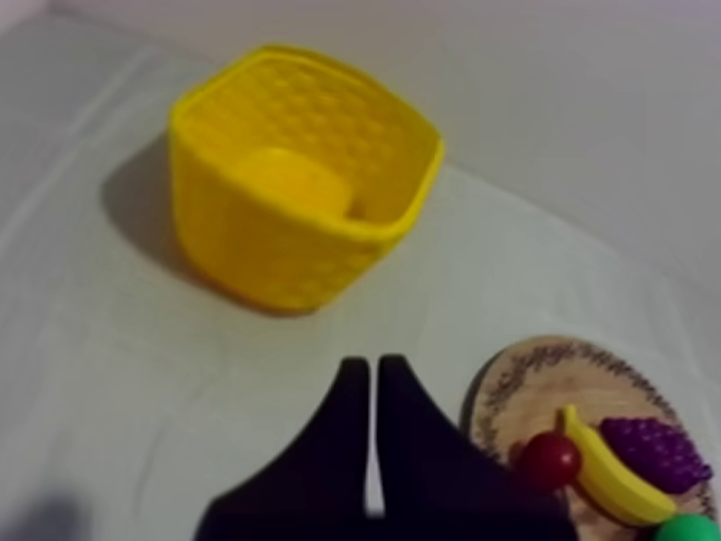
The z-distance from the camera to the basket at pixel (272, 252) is thirty-eight centimetres.
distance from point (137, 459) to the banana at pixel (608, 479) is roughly thirty-seven centimetres
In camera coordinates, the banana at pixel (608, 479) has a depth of forty-two centimetres.
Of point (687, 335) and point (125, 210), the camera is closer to point (125, 210).
